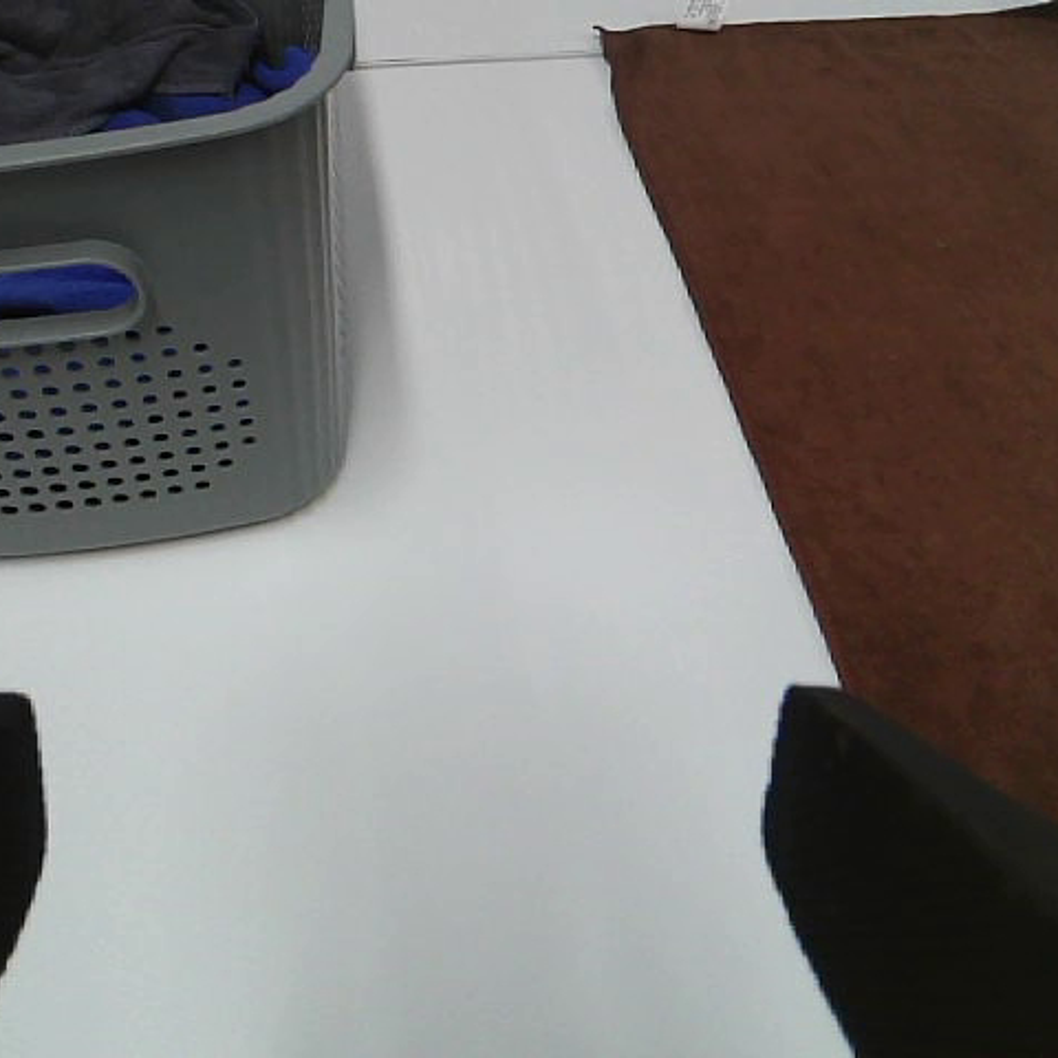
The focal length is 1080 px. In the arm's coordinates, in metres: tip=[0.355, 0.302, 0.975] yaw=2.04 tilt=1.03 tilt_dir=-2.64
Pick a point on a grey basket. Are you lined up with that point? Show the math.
Grey basket: at (36, 417)
Going straight down, the gripper lands: below the image
Gap right in the image ≈ -0.128 m
Gap up in the image ≈ 0.197 m
Image right, in the arm's axes = (cos(yaw), sin(yaw)) = (cos(2.04), sin(2.04)) = (-0.452, 0.892)
Image up, in the arm's axes = (-sin(yaw), cos(yaw)) = (-0.892, -0.452)
Move = gap right × image right + gap up × image up = -0.128 × (-0.452, 0.892) + 0.197 × (-0.892, -0.452) = (-0.118, -0.203) m
New position = tip + move = (0.355, 0.302) + (-0.118, -0.203) = (0.237, 0.099) m
Length of the move = √((-0.118)² + (-0.203)²) = 0.235 m
Lined up (within 0.02 m)? 0.235 ≥ 0.02, so no
